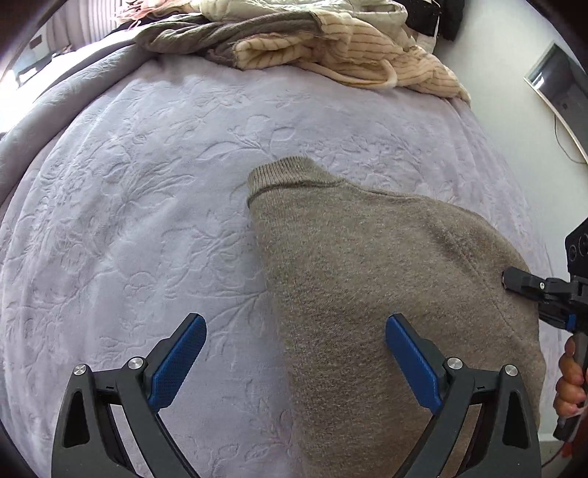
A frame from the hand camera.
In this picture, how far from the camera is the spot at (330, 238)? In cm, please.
16.0 cm
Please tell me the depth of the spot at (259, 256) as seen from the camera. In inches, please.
6.6 in
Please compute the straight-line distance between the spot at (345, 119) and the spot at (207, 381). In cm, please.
29.6 cm
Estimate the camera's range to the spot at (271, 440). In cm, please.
11.4 cm
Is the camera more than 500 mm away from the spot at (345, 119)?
no
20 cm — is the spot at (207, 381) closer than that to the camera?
yes
